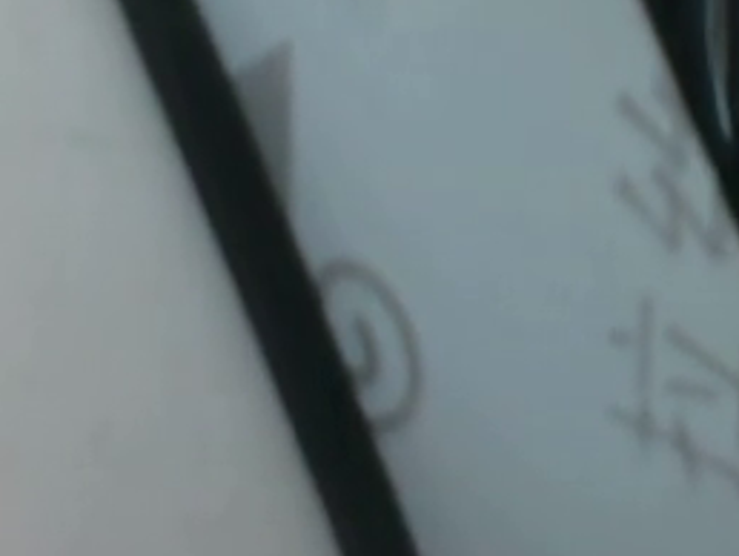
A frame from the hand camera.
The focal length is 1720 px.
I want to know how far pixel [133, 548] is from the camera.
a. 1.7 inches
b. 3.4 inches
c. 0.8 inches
b
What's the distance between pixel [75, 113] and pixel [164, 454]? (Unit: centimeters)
1.8 centimeters
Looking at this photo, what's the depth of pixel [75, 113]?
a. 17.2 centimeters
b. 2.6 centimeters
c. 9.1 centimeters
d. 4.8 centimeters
c
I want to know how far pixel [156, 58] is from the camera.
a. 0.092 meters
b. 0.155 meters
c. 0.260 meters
a
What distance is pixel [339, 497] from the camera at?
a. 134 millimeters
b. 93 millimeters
b
